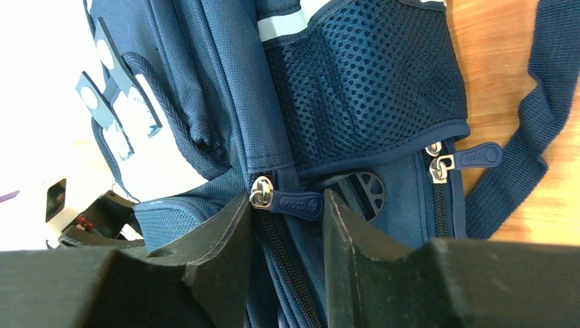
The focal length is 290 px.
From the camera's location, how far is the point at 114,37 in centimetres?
16.1

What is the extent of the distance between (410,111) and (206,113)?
9.6cm

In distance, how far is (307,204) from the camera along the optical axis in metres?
0.133

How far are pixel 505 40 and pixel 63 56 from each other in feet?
2.806

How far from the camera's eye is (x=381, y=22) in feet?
0.426

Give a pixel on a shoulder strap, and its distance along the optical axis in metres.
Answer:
[530,130], 0.155 metres

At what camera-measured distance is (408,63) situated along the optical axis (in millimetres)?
137

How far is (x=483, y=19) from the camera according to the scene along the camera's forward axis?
16.5 centimetres

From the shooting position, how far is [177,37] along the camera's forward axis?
13.2 centimetres

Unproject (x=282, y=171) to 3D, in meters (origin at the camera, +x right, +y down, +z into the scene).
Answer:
(-0.002, 0.004, 0.133)

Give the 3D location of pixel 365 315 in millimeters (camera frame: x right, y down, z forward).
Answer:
(17, 34, 64)

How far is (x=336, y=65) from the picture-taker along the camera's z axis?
0.135 metres

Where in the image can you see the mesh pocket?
(369, 89)

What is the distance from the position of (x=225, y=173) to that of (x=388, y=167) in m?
0.084

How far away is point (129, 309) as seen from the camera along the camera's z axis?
3.9 cm

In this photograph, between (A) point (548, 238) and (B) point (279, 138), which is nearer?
(B) point (279, 138)

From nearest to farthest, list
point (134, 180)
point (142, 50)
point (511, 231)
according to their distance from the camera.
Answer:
point (142, 50) < point (511, 231) < point (134, 180)

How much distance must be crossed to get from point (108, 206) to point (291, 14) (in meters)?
0.360

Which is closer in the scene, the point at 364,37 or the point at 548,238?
the point at 364,37
